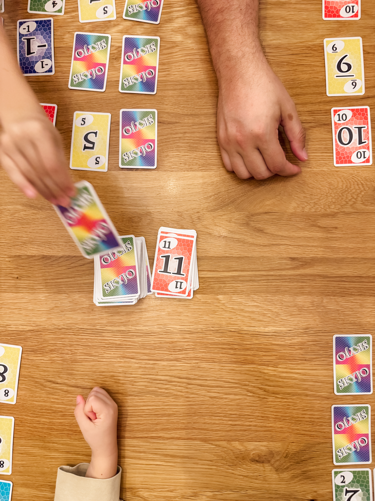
the yellow card with 5 at (90,141) measured width: 5 centimeters.
camera-to-face-down card with rainbow back at (88,222) distance: 62 centimeters.
the face-down card with rainbow back at (88,222) len: 9 centimeters.
